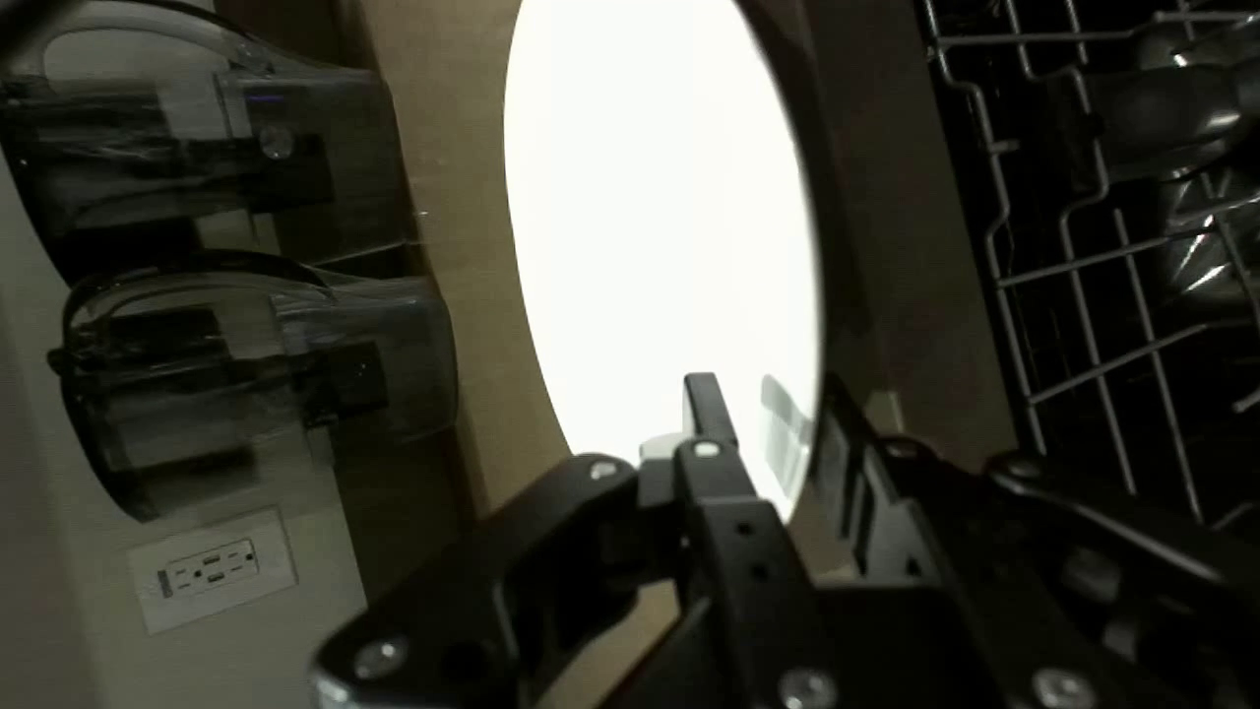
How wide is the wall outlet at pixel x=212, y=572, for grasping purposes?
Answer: 3.1 inches
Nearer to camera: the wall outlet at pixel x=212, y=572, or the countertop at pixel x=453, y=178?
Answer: The countertop
